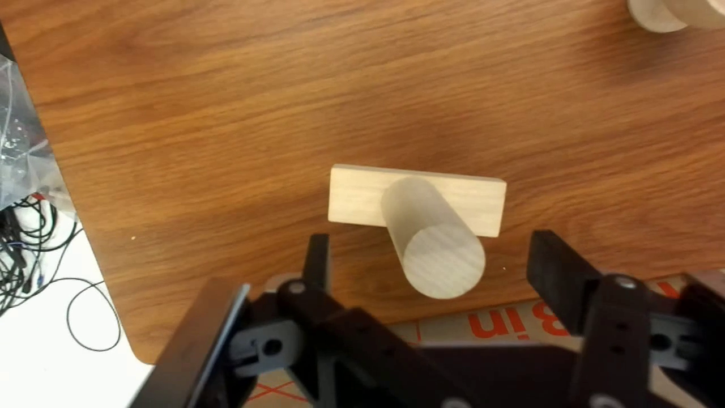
What's the z-distance of pixel (601, 391) from the camera? [meters] Round it. 0.07 m
What's the z-distance of pixel (37, 136) from the camera? [meters] Round it. 0.76 m
What's the z-distance of pixel (47, 25) from the camera? [meters] Round it. 0.25 m
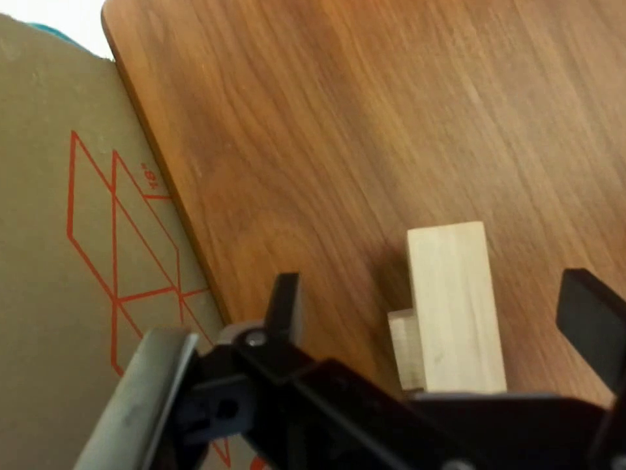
What's the z-distance of pixel (297, 39) from the camera? [meters] Round it. 0.24 m
What's the z-distance of pixel (567, 192) from the camera? [meters] Round it. 0.22 m
What's the z-distance of pixel (548, 349) from the camera? [meters] Round it. 0.21 m
